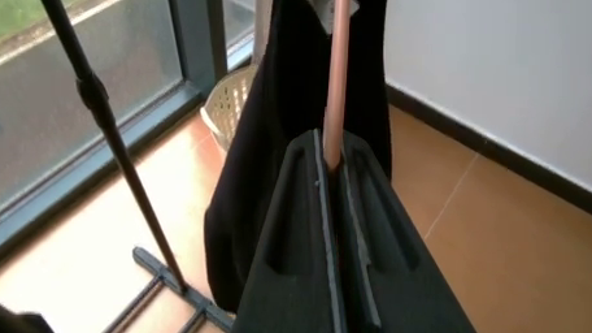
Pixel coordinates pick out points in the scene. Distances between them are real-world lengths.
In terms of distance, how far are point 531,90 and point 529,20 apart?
0.777 feet

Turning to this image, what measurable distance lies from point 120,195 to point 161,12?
0.603m

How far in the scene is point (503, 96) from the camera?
1349 mm

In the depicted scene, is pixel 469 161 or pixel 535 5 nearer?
pixel 535 5

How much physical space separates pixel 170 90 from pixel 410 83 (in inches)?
34.15

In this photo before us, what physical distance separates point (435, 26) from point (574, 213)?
0.827 meters

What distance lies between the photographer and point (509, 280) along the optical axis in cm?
130.6

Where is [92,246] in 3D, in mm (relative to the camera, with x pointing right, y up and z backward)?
(-626, -246, -1288)

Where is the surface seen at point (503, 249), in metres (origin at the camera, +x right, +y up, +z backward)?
(0.678, -0.270, -1.370)

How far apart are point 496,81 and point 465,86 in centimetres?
10.3

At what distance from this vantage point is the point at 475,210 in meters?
1.453

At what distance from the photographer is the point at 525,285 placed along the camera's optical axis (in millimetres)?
1297

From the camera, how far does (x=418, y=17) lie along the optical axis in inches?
52.00

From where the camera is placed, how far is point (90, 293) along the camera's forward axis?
1.205m

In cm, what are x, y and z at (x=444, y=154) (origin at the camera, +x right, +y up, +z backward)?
(56.3, 4.7, -159.3)

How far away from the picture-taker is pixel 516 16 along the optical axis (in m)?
1.150

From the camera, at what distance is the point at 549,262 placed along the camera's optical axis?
1350 millimetres

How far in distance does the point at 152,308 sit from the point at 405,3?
46.89 inches

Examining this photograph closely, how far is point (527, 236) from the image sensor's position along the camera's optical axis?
1.401 m

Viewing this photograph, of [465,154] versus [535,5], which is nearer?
[535,5]
